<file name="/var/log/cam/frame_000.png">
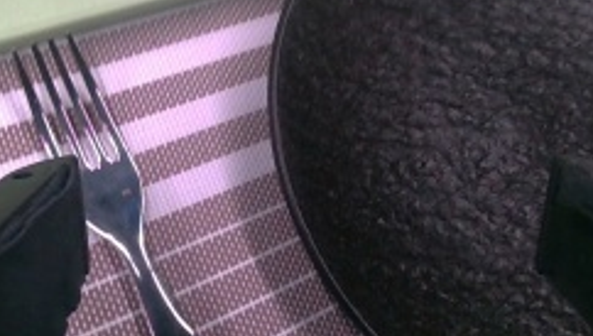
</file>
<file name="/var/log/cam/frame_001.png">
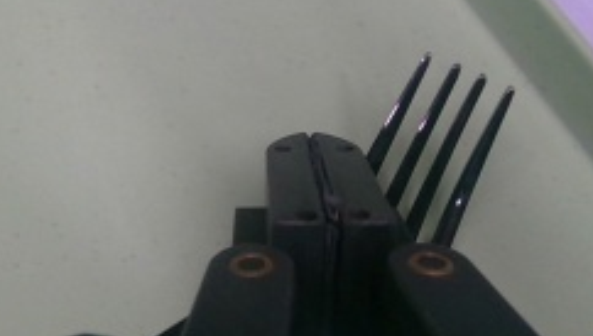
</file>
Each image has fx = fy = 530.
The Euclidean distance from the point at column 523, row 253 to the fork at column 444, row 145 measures 28mm.
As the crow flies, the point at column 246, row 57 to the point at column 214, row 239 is 42mm.
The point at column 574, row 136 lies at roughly 122mm from the camera.
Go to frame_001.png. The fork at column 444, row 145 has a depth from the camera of 120mm.
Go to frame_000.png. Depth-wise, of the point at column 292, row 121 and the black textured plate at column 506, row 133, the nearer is the point at column 292, row 121.
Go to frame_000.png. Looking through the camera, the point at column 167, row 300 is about 165mm away.
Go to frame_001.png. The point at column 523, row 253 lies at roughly 116mm from the camera.
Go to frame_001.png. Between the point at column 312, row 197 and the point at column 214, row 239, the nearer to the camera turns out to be the point at column 312, row 197.
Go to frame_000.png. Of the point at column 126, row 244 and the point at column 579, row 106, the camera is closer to the point at column 126, row 244.
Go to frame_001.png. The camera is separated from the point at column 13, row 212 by 111mm.
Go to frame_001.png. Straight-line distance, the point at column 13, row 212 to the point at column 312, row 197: 71mm.
